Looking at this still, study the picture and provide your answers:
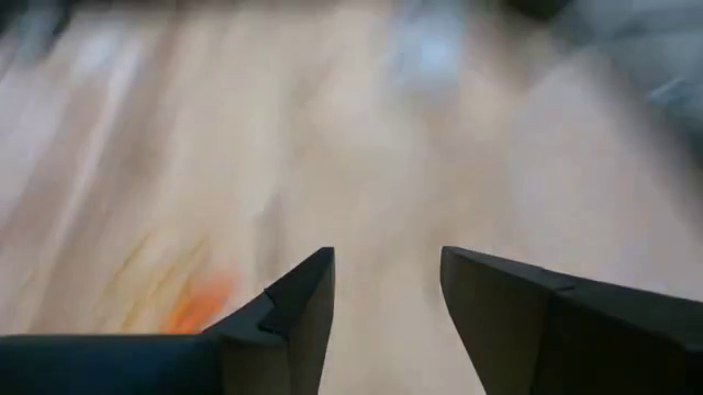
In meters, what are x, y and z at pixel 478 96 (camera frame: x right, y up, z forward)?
(0.132, 0.109, 0.373)

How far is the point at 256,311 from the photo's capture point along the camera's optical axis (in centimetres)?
6.6

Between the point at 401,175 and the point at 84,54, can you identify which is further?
the point at 84,54

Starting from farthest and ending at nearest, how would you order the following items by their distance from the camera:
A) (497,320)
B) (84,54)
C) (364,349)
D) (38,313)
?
1. (84,54)
2. (38,313)
3. (364,349)
4. (497,320)

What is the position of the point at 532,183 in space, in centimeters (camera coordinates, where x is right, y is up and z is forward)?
(15.8, 1.4, 31.1)

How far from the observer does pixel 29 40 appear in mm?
456

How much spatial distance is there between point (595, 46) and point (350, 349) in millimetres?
429

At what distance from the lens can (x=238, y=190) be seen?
1.047ft

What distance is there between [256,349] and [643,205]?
0.36 metres

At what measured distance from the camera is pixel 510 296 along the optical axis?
74mm

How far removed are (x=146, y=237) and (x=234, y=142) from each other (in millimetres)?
118

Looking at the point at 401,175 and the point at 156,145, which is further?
the point at 156,145

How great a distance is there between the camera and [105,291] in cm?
27.2

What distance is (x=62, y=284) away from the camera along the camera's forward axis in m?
0.28

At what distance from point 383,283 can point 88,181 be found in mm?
290

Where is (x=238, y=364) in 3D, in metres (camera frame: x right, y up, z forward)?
(-0.013, -0.019, 0.041)

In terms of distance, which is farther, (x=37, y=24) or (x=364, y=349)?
(x=37, y=24)

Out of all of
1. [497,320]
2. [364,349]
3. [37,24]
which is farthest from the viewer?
[37,24]

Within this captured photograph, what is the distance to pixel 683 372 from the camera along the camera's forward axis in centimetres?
4.1

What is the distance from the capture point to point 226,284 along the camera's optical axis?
0.27 meters

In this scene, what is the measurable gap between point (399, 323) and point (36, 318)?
0.27 m

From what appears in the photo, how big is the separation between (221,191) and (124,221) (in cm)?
8.5

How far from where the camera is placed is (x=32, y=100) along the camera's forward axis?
396mm
